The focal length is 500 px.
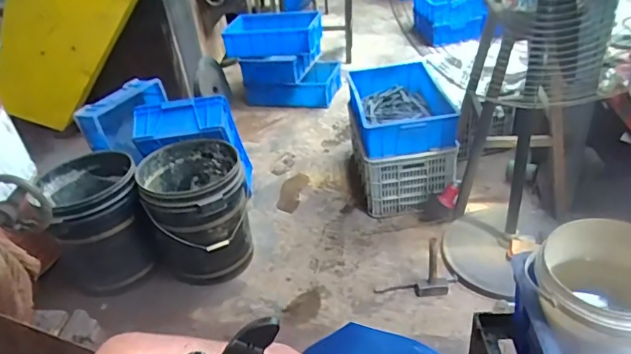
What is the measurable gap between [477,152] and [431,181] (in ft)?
1.492

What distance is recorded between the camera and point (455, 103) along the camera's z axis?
6.738ft

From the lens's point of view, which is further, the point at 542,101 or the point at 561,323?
the point at 542,101

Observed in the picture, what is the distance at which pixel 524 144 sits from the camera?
1.756m

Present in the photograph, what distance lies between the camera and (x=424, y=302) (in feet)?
5.617

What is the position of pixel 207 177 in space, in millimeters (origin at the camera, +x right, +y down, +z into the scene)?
(-449, 2, 2079)

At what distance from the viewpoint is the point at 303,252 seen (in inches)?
79.68

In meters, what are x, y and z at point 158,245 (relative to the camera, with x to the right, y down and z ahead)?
(-0.561, 0.246, 1.788)

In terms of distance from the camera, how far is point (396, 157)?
6.460ft

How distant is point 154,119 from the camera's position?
6.537ft

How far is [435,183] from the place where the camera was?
6.756ft

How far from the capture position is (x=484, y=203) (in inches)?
84.53

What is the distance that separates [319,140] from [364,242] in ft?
3.559

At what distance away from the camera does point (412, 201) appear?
2.096 metres

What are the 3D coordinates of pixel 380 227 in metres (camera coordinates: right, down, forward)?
(0.276, 0.215, 2.111)

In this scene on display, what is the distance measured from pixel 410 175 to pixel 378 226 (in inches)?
10.19

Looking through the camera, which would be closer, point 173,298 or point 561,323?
point 561,323

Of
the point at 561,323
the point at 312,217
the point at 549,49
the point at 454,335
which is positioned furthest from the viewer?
the point at 312,217

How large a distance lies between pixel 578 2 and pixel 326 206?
141.5 centimetres

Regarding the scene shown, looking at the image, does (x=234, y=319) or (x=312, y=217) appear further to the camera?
(x=312, y=217)

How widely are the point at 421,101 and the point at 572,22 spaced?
44.44 inches

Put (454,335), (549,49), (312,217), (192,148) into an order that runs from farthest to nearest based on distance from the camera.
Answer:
(312,217) → (192,148) → (454,335) → (549,49)

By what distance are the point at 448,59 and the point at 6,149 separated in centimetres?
170.3
